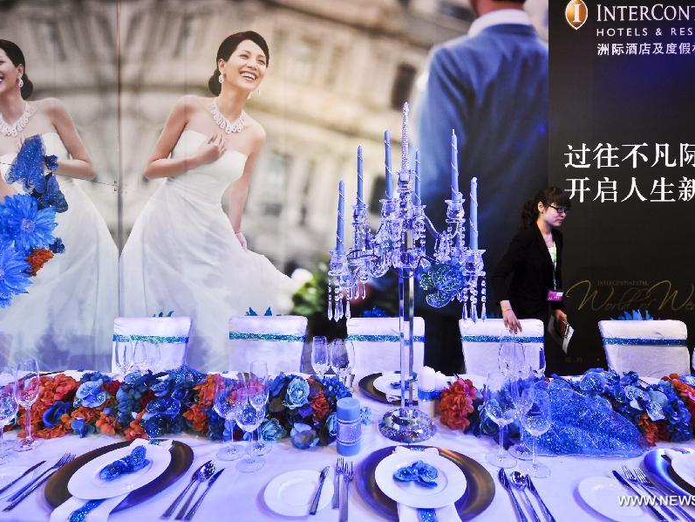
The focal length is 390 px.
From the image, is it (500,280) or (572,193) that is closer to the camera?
(500,280)

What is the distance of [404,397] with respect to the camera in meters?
1.18

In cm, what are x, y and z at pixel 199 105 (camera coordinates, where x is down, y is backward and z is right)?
(-125, -314, -118)

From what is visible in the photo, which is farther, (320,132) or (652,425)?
(320,132)

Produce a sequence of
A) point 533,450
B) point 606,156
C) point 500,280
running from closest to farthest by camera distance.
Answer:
point 533,450, point 500,280, point 606,156

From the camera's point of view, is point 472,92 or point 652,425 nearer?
point 652,425

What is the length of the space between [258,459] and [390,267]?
63 cm

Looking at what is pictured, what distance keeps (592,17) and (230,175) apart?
301 cm

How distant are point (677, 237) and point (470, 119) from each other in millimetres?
1760

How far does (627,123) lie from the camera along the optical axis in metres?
2.81

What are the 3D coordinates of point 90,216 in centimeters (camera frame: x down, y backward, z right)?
(-35, -308, -200)

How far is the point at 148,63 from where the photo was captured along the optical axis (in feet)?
10.4

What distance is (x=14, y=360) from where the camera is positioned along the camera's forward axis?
300 cm

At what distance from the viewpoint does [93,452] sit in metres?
1.00

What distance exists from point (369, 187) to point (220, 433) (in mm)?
2268

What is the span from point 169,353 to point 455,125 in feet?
8.25

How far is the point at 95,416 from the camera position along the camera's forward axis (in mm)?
1171

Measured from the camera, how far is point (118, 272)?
317 cm

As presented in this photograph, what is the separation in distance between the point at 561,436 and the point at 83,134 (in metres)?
3.66

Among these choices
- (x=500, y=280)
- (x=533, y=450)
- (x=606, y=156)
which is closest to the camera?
(x=533, y=450)

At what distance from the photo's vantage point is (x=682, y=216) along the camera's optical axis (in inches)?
109

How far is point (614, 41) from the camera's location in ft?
9.28

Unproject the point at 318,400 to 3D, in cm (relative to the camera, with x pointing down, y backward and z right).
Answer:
(40, -111, -8)
